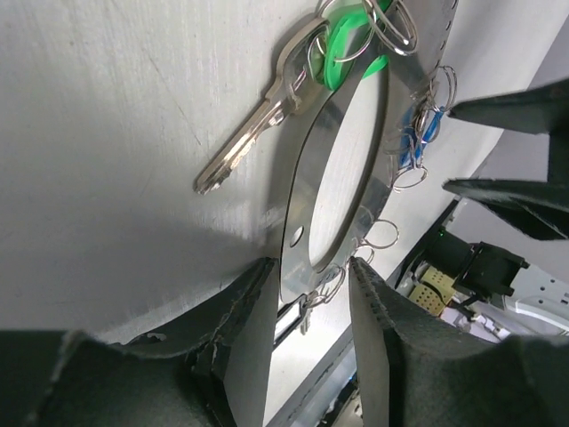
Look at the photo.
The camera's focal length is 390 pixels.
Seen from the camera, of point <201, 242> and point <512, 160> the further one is point <512, 160>.
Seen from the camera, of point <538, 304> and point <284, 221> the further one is point <538, 304>.
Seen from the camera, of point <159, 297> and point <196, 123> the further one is point <159, 297>.
